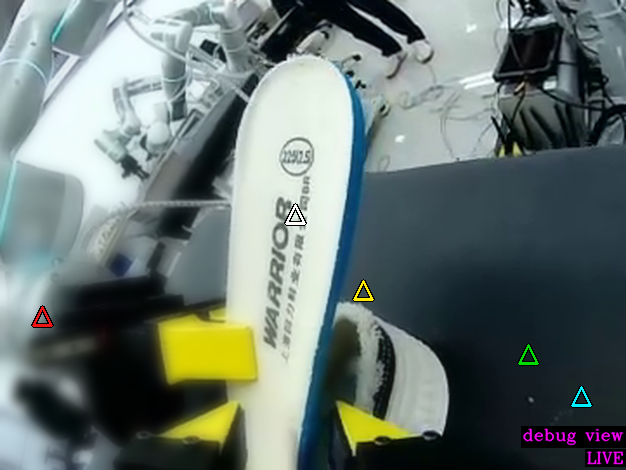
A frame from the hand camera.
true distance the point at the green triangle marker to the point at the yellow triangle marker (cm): 11.9
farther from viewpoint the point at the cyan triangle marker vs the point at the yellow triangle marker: point at the yellow triangle marker
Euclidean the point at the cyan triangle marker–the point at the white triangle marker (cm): 12.8
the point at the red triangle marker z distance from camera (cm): 22.3
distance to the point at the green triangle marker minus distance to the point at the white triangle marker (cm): 2.8
